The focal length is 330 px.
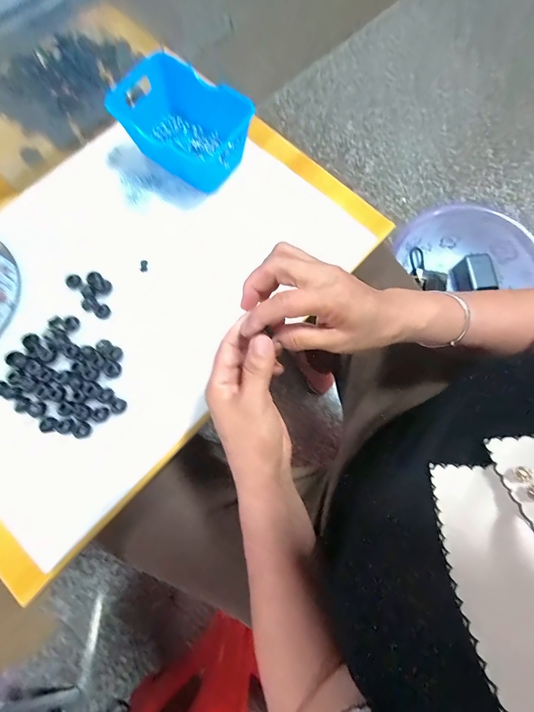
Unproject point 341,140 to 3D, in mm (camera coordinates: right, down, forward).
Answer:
(238, -690, 1045)

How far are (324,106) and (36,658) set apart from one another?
169.3 centimetres

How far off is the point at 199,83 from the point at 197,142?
0.061m

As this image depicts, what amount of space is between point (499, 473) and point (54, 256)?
1.663 ft

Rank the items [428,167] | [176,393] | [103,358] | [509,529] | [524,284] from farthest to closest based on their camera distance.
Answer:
[428,167], [524,284], [176,393], [103,358], [509,529]

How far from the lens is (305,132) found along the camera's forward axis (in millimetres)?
1053

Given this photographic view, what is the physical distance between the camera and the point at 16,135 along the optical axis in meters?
0.453

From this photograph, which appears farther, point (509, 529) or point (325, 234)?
point (325, 234)

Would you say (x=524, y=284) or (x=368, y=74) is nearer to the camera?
(x=524, y=284)

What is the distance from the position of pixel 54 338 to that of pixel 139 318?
0.094 m

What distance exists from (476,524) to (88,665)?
1.002m

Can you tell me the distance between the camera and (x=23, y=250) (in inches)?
16.72

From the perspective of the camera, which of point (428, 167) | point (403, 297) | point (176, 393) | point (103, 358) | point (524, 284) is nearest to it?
point (403, 297)

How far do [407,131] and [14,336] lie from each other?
1.203 meters

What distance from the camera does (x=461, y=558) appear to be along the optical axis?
0.617 ft

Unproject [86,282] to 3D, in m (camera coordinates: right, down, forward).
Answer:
(-0.214, -0.087, 0.387)

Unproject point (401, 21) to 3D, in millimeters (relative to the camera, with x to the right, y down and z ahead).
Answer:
(459, -1146, 1117)

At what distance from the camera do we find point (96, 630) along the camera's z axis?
2.559 ft

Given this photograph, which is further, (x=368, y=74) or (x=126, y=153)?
(x=368, y=74)

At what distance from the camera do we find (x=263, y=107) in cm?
106.9

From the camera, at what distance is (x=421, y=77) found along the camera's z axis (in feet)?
3.499

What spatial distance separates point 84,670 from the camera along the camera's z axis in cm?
76.1

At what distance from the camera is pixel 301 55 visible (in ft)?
4.398
